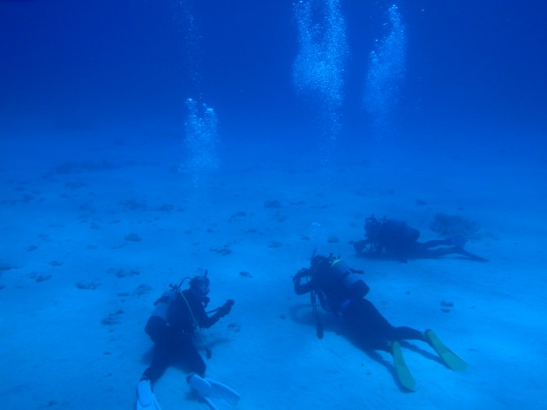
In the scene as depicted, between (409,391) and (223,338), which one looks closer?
(409,391)

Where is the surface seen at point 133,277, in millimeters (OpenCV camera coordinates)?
(-4522, 2339, 10906)

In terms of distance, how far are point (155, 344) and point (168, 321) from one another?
0.46m

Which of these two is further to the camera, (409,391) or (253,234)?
(253,234)

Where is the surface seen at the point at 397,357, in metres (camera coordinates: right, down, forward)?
(2.34, 2.88, 6.36)

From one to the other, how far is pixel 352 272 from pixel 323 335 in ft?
5.19

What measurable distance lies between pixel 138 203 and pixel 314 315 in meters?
14.3

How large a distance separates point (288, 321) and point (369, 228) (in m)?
5.06

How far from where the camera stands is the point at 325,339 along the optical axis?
764cm

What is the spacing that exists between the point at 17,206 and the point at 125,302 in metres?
12.9

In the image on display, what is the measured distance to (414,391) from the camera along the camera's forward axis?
19.2ft

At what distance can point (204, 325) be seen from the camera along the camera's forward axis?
6.90 metres

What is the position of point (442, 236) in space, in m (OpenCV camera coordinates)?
(7.24, 1.36, 14.46)

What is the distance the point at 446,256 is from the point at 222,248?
8.34 meters

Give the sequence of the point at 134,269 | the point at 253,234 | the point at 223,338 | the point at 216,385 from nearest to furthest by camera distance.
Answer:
the point at 216,385, the point at 223,338, the point at 134,269, the point at 253,234

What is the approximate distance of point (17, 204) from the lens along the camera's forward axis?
1833cm

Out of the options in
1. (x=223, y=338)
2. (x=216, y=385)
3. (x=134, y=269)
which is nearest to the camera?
(x=216, y=385)

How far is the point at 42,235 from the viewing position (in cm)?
1398

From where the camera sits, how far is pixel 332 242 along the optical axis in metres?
13.8

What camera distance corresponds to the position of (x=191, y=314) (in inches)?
268

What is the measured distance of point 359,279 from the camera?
7.27 meters

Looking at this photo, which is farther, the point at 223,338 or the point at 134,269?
the point at 134,269

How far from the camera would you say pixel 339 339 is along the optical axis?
24.9 ft
